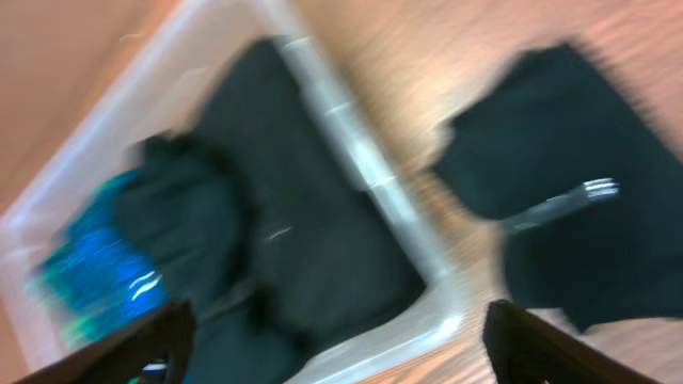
1. How far sideways must you move the gripper to be aligned with the black cloth at (553, 133)?
Relative to the jaws, the side-to-side position of the black cloth at (553, 133) is 159mm to the right.
2. Up-down offset from the TCP line to the container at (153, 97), per the wrist camera?
Seen from the wrist camera, the container sits off the gripper axis vertically, at 21mm up.
3. After going 100mm forward, am I still short of the black cloth at (553, 133)? (Y/N)
Y
4. The container is how far from the camera?
In camera coordinates, the container has a depth of 295mm.
